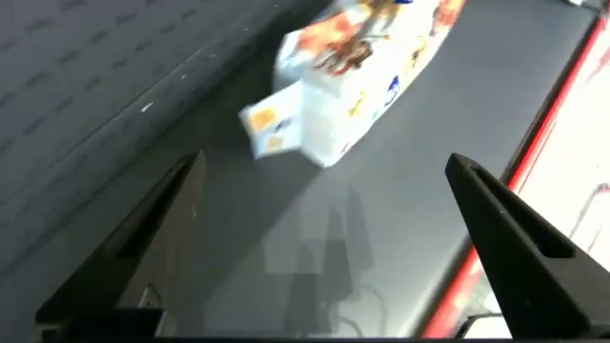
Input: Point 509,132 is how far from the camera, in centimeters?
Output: 29.2 cm
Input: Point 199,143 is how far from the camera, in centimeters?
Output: 32.0 cm
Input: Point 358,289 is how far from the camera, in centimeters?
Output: 24.1 cm
